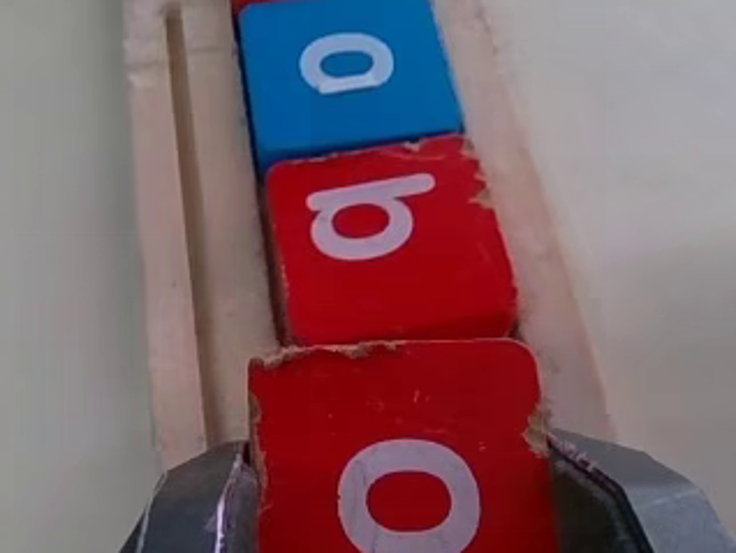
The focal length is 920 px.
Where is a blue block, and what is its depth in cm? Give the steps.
Pixel: (343, 68)
Opposite edges: (249, 89), (444, 49)
Apparent span = sqrt((444 - 249)^2 + (89 - 49)^2) = 199 px
Real span: about 3.1 cm
Depth = focal length * real span / apparent span = 920 * 3.1 / 199 = 14.3 cm
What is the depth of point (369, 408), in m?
0.096
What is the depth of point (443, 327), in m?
0.120
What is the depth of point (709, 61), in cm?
15.0
